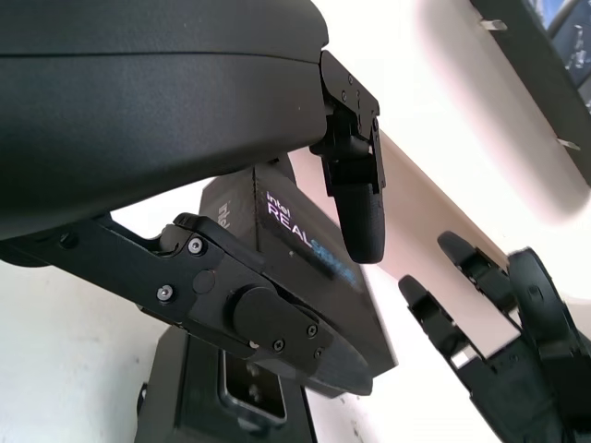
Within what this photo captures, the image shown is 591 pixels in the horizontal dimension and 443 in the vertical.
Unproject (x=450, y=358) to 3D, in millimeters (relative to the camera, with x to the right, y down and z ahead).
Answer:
(119, 108, 275)

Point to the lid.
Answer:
(319, 276)

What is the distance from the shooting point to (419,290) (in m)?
0.323

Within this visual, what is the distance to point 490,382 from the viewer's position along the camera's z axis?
242 millimetres

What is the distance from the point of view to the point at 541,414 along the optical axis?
0.218 m

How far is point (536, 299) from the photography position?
22.1 cm

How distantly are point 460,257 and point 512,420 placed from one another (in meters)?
0.125

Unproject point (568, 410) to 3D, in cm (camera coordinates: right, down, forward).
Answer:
(15.8, 11.2, 20.9)

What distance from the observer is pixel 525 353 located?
241mm

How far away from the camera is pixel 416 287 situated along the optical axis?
0.327 m

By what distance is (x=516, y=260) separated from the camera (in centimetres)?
22.9

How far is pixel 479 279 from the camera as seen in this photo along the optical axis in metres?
0.288
